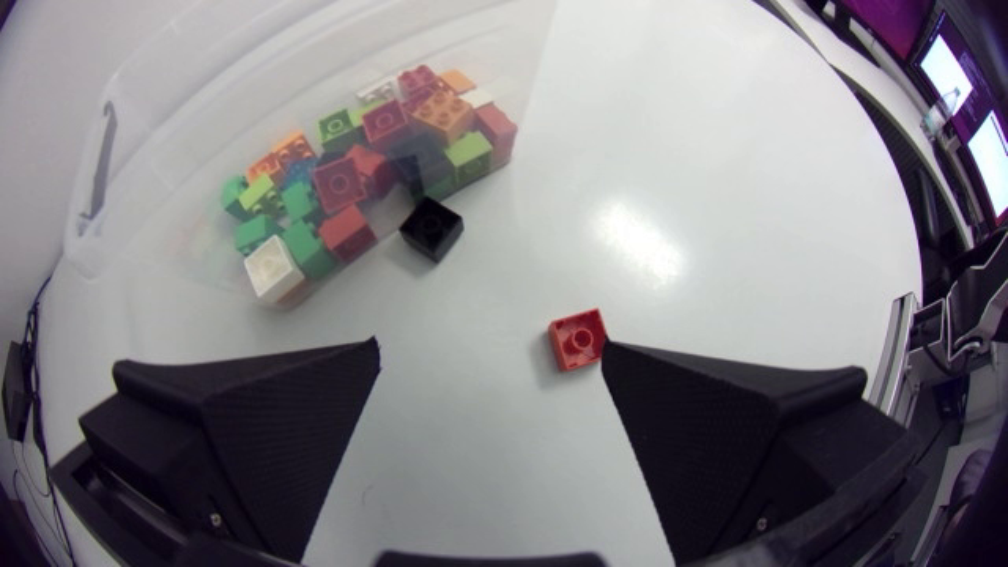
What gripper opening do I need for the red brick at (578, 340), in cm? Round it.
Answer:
4
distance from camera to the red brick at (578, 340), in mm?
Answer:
218
